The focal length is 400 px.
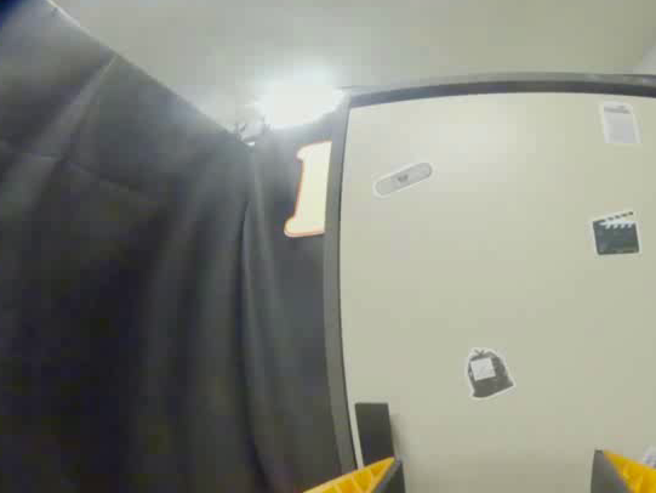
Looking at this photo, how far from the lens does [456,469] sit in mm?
281

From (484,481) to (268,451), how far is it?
0.788 m

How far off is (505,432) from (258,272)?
0.867 m

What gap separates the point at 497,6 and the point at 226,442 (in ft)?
6.274

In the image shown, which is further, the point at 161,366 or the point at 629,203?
the point at 161,366

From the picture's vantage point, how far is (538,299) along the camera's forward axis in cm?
28.9

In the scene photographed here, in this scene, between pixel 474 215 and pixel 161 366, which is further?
pixel 161 366

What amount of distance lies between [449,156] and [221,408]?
96.4cm

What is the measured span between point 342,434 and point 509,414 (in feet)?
0.508

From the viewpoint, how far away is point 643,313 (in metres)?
0.247

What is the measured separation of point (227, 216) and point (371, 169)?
0.887 m

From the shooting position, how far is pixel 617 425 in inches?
9.10

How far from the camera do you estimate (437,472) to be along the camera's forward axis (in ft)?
0.941

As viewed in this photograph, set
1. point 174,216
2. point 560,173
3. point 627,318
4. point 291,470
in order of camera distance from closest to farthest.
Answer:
point 627,318 → point 560,173 → point 291,470 → point 174,216

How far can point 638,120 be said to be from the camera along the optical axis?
290mm

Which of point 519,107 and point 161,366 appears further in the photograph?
point 161,366

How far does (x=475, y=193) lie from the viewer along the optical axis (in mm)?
337

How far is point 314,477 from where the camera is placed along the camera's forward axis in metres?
0.821

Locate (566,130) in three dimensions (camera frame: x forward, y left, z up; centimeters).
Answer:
(31.8, -21.3, 13.8)

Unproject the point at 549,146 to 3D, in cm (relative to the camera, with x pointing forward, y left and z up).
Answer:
(32.1, -19.5, 11.6)

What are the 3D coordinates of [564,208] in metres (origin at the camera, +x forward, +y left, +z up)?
(0.300, -0.200, 0.044)

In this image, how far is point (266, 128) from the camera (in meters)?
1.270

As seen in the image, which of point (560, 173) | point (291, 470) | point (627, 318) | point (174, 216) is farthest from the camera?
point (174, 216)
